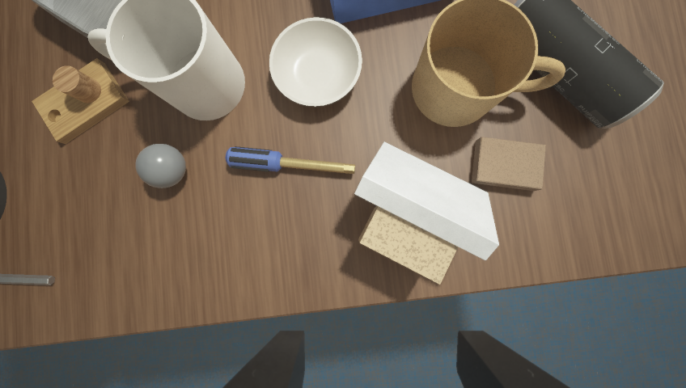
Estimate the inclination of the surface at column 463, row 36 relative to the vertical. Approximately 1 degree
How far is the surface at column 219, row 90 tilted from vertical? Approximately 0 degrees
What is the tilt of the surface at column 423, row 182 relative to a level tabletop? Approximately 55 degrees
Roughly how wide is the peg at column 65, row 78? Approximately 1.0 inches
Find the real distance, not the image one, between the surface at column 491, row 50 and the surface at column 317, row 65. Approximately 6.3 inches
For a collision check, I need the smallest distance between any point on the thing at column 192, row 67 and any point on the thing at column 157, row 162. Approximately 1.3 inches
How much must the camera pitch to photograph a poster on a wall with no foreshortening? Approximately 84 degrees
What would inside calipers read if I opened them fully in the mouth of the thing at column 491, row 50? Approximately 3.1 inches
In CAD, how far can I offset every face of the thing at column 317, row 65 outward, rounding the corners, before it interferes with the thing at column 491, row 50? Approximately 1.9 inches
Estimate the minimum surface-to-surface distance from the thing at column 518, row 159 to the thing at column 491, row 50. Approximately 0.7 inches
